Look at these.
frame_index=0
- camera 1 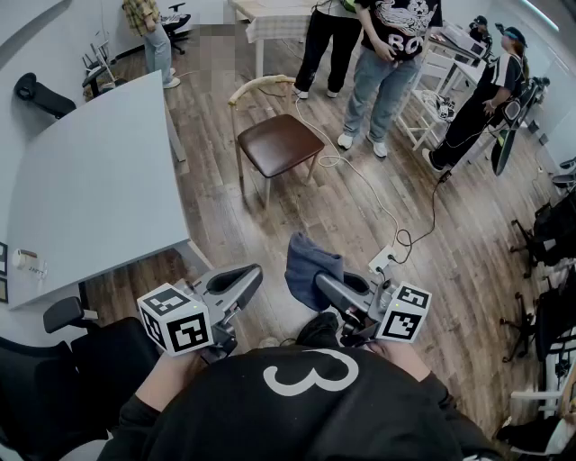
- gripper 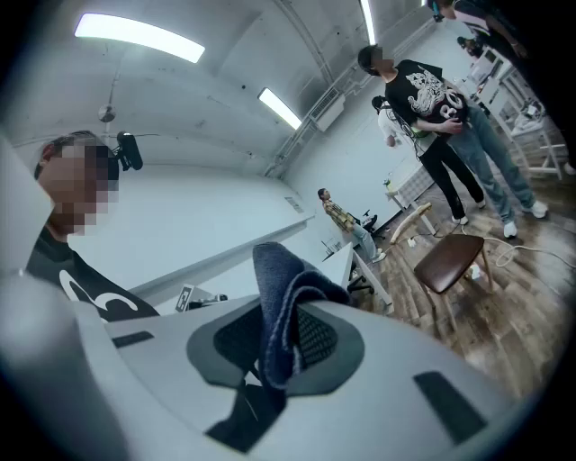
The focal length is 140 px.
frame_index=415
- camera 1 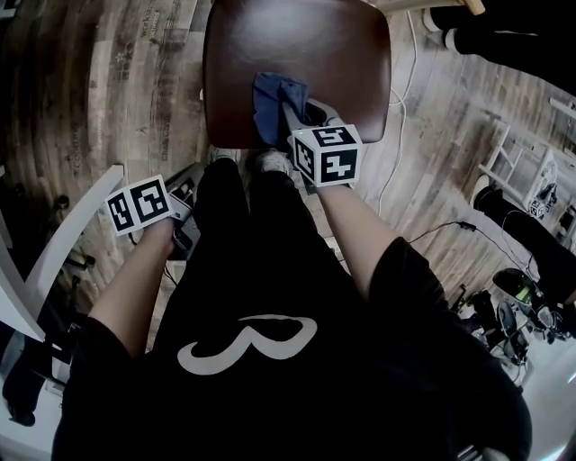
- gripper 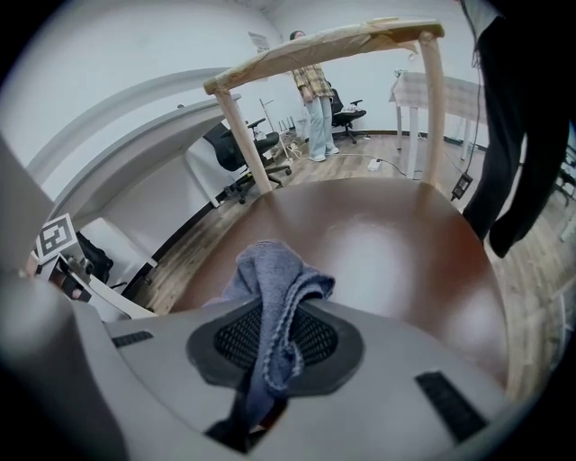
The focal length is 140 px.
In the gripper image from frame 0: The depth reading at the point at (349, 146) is 292 cm.
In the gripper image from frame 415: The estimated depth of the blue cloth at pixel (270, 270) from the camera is 10 cm.
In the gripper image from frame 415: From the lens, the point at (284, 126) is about 206 cm away.
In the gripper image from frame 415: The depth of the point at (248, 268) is 10 cm.
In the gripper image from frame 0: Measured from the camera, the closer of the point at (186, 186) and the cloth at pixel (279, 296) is the cloth at pixel (279, 296).
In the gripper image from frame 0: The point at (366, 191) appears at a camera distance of 298 cm.
